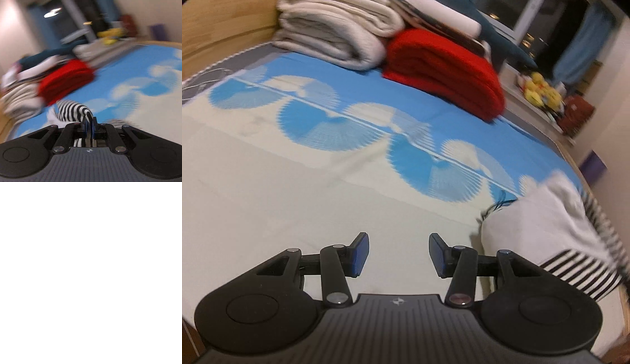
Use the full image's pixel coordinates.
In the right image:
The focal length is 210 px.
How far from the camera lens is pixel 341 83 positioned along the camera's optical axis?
0.635 metres

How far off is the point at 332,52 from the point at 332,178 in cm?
65.6

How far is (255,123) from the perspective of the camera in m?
0.383

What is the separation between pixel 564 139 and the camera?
1.272 metres

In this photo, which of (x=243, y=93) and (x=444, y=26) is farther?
(x=444, y=26)

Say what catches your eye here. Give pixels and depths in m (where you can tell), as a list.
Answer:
- folded red blanket (445, 73): 0.740 m
- blue fan-patterned sheet (361, 129): 0.500 m
- black-and-white striped small garment (573, 269)

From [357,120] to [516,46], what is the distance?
86.8cm

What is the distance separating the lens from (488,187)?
0.541 meters

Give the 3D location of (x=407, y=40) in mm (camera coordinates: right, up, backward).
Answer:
(28, 577, -667)

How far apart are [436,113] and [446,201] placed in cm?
42.0

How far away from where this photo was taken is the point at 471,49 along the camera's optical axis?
0.740 m

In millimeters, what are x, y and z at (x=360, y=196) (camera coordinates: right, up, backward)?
(-72, -16, -369)

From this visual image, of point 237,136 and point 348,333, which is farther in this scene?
point 237,136

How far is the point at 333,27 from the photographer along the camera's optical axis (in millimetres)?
619

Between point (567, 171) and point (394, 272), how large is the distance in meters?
1.288

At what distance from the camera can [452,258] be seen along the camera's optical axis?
9.7 cm

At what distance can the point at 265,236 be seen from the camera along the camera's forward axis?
10.04 inches

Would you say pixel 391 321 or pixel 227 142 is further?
pixel 227 142
